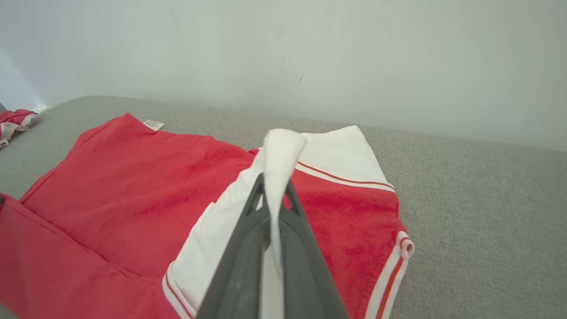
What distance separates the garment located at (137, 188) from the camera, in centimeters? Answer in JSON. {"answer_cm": 27.2}
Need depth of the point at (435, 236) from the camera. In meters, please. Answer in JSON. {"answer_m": 0.204}
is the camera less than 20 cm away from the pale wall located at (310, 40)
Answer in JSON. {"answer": false}
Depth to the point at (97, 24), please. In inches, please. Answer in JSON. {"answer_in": 23.2}
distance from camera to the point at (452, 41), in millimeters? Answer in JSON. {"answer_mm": 364}
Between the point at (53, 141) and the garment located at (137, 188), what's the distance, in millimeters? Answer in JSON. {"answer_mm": 269}
